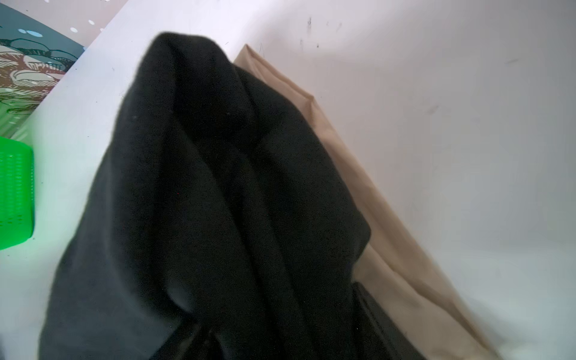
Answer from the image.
Question: Where along the depth axis is the spot at pixel (435, 106), counting from the camera? Measure in millimeters. Use a full sentence.
Answer: Along the camera's viewing axis, the spot at pixel (435, 106) is 121mm out.

Question: How far off is the spot at pixel (521, 43) from whoever took this picture? Measure in millimeters. Tell me briefly.
Answer: The spot at pixel (521, 43) is at a depth of 105mm.

Question: how far away is the spot at pixel (430, 84) from the camera in this shot
Measure in millimeters. Use a full sentence.
Answer: Measured from the camera, the spot at pixel (430, 84) is 121mm away.

Question: How far apart, point to point, are the spot at pixel (521, 43) and the spot at pixel (421, 118)? Measure in millimeters. Use a full sentence.
Answer: A string stretched from the spot at pixel (521, 43) to the spot at pixel (421, 118) would measure 54mm.

Question: Could you check which is nearer to the camera, the spot at pixel (72, 143) or the spot at pixel (421, 118)? Use a full sentence.
Answer: Of the spot at pixel (72, 143) and the spot at pixel (421, 118), the one in front from the camera's view is the spot at pixel (421, 118).

Question: So how far is the spot at pixel (523, 276) from the spot at pixel (430, 84)? Measure in millimeters. Use a full sentence.
Answer: The spot at pixel (523, 276) and the spot at pixel (430, 84) are 110mm apart.

